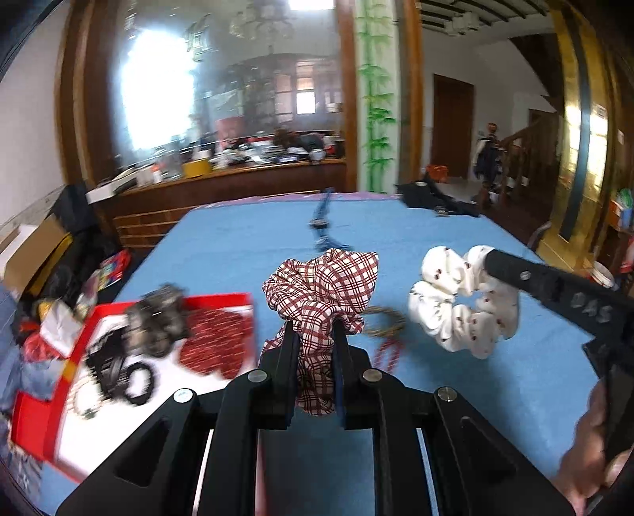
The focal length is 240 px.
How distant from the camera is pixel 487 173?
7.211 feet

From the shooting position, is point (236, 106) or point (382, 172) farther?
point (382, 172)

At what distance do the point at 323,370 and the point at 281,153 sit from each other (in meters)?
0.835

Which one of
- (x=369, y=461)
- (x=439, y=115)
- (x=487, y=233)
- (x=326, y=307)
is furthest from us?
(x=439, y=115)

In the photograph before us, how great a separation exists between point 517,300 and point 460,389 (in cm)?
13.9

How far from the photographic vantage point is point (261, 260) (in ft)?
1.385

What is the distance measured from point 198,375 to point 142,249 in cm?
102.5

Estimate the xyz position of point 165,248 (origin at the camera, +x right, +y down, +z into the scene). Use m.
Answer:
(-0.341, -0.040, 0.481)

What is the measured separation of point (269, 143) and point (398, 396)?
0.928 meters

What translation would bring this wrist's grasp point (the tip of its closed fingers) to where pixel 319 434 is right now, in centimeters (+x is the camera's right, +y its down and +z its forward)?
(0.4, 11.4, 4.8)

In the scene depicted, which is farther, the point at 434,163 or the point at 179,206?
the point at 434,163

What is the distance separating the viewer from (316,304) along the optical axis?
0.342 ft

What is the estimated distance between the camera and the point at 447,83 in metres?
3.037

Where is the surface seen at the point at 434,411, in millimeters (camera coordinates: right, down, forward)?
(37, 46, 60)

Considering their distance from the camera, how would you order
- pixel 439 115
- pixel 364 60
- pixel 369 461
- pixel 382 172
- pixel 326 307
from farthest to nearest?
pixel 439 115 > pixel 382 172 > pixel 364 60 > pixel 369 461 > pixel 326 307

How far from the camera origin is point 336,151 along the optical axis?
0.809 m

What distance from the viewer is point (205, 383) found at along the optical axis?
212 millimetres

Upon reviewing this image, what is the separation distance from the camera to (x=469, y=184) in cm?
369.8

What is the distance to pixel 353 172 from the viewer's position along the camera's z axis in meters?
0.835

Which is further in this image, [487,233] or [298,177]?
[298,177]

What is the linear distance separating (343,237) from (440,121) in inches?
181.69

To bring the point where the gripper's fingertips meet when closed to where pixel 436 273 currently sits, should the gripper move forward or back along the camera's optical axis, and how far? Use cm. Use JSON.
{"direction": "forward", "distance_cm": 2.5}

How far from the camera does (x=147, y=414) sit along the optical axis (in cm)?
17.0

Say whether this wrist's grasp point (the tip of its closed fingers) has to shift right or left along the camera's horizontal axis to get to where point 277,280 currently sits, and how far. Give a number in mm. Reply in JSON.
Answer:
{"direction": "left", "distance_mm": 19}

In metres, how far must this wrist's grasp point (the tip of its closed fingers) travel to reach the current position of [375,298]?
0.219

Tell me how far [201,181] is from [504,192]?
3.227 m

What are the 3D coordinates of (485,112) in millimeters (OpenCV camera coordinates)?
(3404, -3063, 3240)
